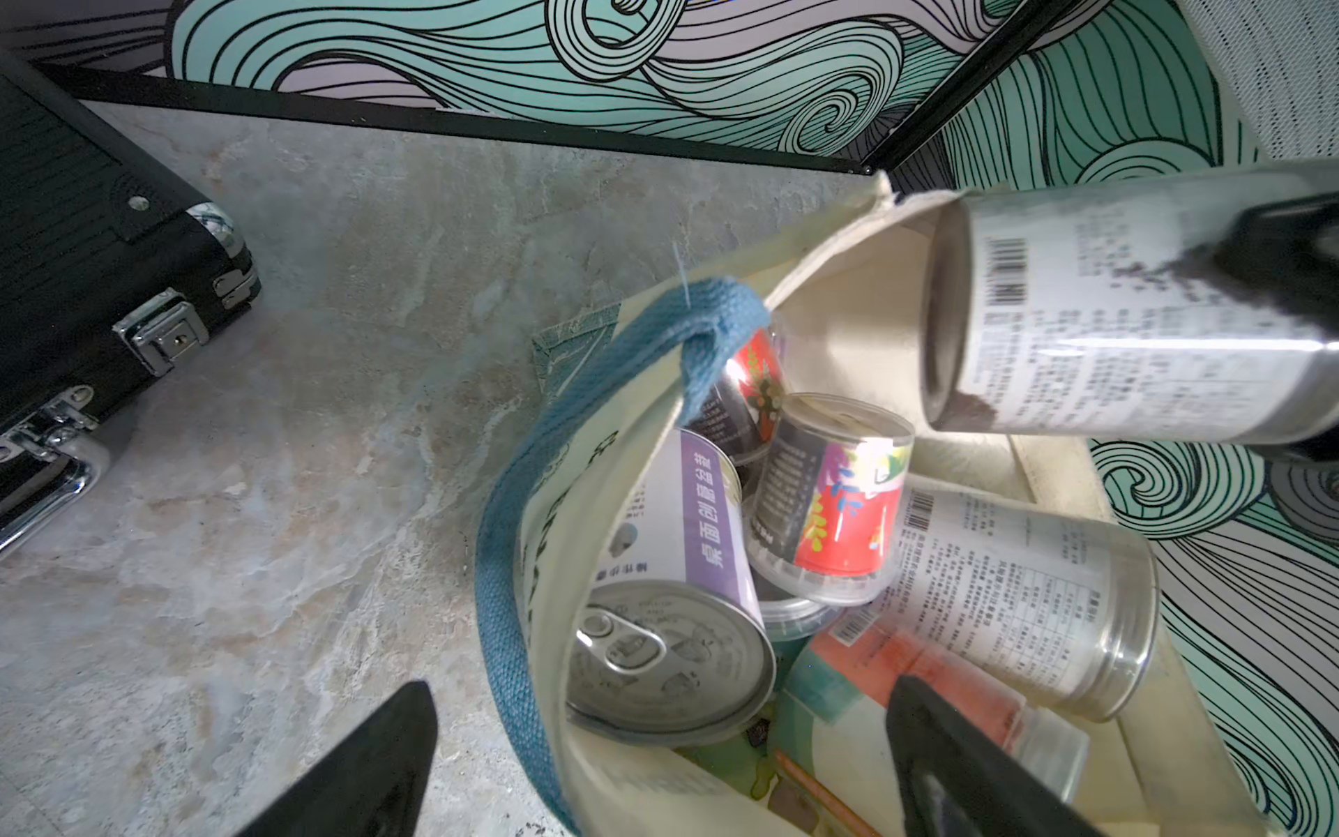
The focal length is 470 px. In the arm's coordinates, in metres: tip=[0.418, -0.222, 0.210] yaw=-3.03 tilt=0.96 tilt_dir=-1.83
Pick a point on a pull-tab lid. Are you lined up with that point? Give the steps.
Pull-tab lid: at (674, 653)
Going straight down, the gripper lands at: (496, 659)
Gap right in the image ~ 0.028 m
Gap up in the image ~ 0.005 m
Image right, in the arm's axes = (cos(yaw), sin(yaw)) = (cos(-3.03), sin(-3.03)) = (-0.994, -0.111)
Image up, in the arm's axes = (-sin(yaw), cos(yaw)) = (0.111, -0.994)
Move = gap right * image right + gap up * image up = 0.028 * (-0.994, -0.111) + 0.005 * (0.111, -0.994) = (-0.027, -0.008) m
Target = tip + move = (0.418, -0.222) + (-0.027, -0.008) = (0.391, -0.230) m
Distance to move = sqrt((-0.027)**2 + (-0.008)**2) = 0.028 m
Lined up (within 0.02 m)? 0.028 >= 0.02, so no
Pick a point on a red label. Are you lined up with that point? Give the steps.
Red label: at (835, 500)
Going straight down, the gripper lands at: (496, 659)
Gap right in the image ~ 0.093 m
Gap up in the image ~ 0.055 m
Image right, in the arm's axes = (cos(yaw), sin(yaw)) = (cos(-3.03), sin(-3.03)) = (-0.994, -0.111)
Image up, in the arm's axes = (-sin(yaw), cos(yaw)) = (0.111, -0.994)
Move = gap right * image right + gap up * image up = 0.093 * (-0.994, -0.111) + 0.055 * (0.111, -0.994) = (-0.086, -0.065) m
Target = tip + move = (0.418, -0.222) + (-0.086, -0.065) = (0.332, -0.287) m
Distance to move = sqrt((-0.086)**2 + (-0.065)**2) = 0.108 m
Lined up (within 0.02 m)? 0.108 >= 0.02, so no
